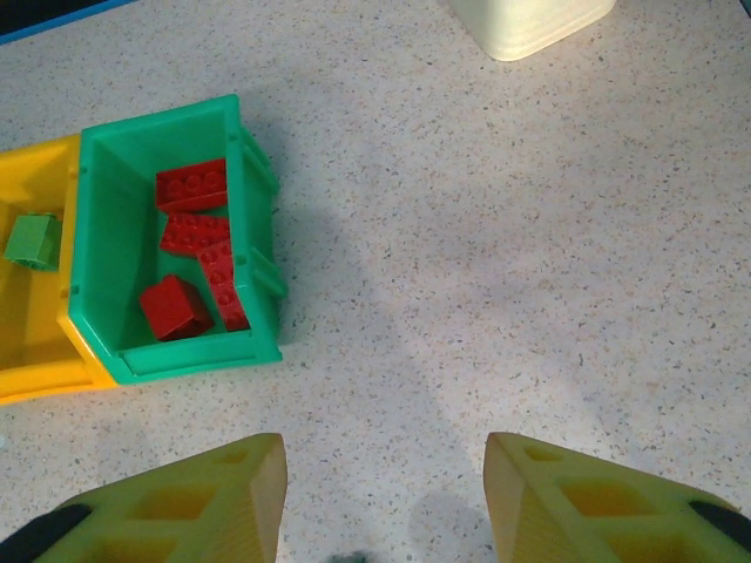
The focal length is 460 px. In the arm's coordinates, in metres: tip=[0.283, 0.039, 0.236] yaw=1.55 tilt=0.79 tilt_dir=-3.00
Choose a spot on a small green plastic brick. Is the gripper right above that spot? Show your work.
Small green plastic brick: at (32, 246)
Going straight down, the gripper lands at: (438, 443)
Gap right in the picture: about -0.312 m
Gap up in the picture: about 0.152 m
Picture right, in the arm's axes = (cos(yaw), sin(yaw)) = (cos(1.55), sin(1.55)) = (0.021, 1.000)
Picture up, in the arm's axes = (-sin(yaw), cos(yaw)) = (-1.000, 0.021)
Move = gap right * picture right + gap up * picture up = -0.312 * (0.021, 1.000) + 0.152 * (-1.000, 0.021) = (-0.159, -0.309) m
Target = tip + move = (0.283, 0.039) + (-0.159, -0.309) = (0.124, -0.270) m
Length of the move = sqrt((-0.159)^2 + (-0.309)^2) = 0.348 m
Lined up (within 0.02 m)? 0.348 >= 0.02, so no
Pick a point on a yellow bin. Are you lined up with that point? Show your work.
Yellow bin: at (29, 293)
Going straight down, the gripper lands at: (438, 443)
Gap right in the picture: about -0.338 m
Gap up in the picture: about 0.123 m
Picture right, in the arm's axes = (cos(yaw), sin(yaw)) = (cos(1.55), sin(1.55)) = (0.021, 1.000)
Picture up, in the arm's axes = (-sin(yaw), cos(yaw)) = (-1.000, 0.021)
Move = gap right * picture right + gap up * picture up = -0.338 * (0.021, 1.000) + 0.123 * (-1.000, 0.021) = (-0.130, -0.335) m
Target = tip + move = (0.283, 0.039) + (-0.130, -0.335) = (0.153, -0.296) m
Length of the move = sqrt((-0.130)^2 + (-0.335)^2) = 0.359 m
Lined up (within 0.02 m)? 0.359 >= 0.02, so no
